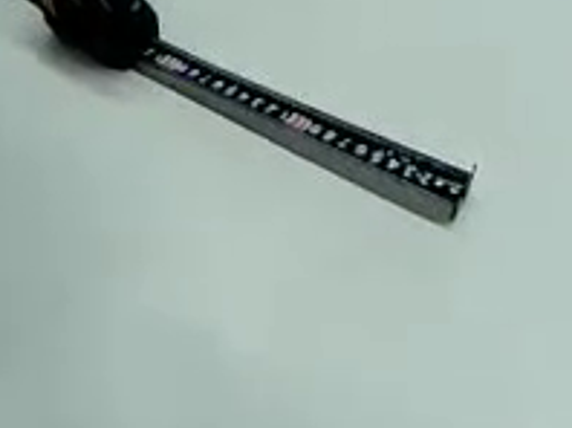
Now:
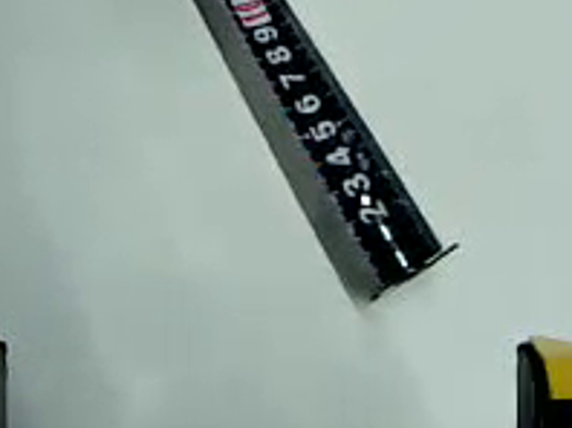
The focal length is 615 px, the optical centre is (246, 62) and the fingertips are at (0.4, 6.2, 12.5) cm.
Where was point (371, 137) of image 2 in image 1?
[403, 147]
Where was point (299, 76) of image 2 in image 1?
[347, 139]
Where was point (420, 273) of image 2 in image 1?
[466, 191]
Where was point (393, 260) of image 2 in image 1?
[449, 192]
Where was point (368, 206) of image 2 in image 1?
[422, 177]
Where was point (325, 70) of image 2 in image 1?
[359, 130]
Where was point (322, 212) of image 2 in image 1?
[398, 196]
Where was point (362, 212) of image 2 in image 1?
[421, 180]
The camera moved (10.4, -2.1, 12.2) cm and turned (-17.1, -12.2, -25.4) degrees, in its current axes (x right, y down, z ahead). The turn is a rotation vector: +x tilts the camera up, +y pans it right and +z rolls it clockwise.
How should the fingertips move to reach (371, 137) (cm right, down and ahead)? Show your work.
Match in image 1: (403, 147)
Lens distortion: small
With the camera's turn undone = (403, 147) rotated by (17.1, 12.2, 25.4) degrees = (531, 60)
Shift in x = 531 − 371 = 160 px
Pixels from centre = 531 − 246 = 285 px
Depth = (focal length × move right − pixels from centre × move ahead) / shift = (615 × 10.4 − 285 × 12.2) / 160 = (6396 − 3477) / 160 = 2919 / 160 = 18.2 cm
Right of the camera = (x − centre x) × depth / focal length = (371 − 246) × 18.2 / 615 = 3.7 cm
Down from the camera = (y − centre y) × depth / focal length = (137 − 62) × 18.2 / 615 = 2.2 cm
Offset = (right, down, depth) − fingertips = (3.7, 2.2, 18.2) − (0.4, 6.2, 12.5) = (3.3, -4.0, 5.7) cm
Between the fingers? no
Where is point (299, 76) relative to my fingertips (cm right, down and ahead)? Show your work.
Match in image 1: (347, 139)
Lens distortion: small
With the camera's turn undone = (347, 139) rotated by (17.1, 12.2, 25.4) degrees = (480, 27)
Shift in x = 480 − 299 = 181 px
Pixels from centre = 480 − 246 = 234 px
Depth = (focal length × move right − pixels from centre × move ahead) / shift = (615 × 10.4 − 234 × 12.2) / 181 = (6396 − 2854.8) / 181 = 3541.2 / 181 = 19.6 cm
Right of the camera = (x − centre x) × depth / focal length = (299 − 246) × 19.6 / 615 = 1.7 cm
Down from the camera = (y − centre y) × depth / focal length = (76 − 62) × 19.6 / 615 = 0.4 cm
Offset = (right, down, depth) − fingertips = (1.7, 0.4, 19.6) − (0.4, 6.2, 12.5) = (1.3, -5.8, 7.1) cm
Between the fingers? no
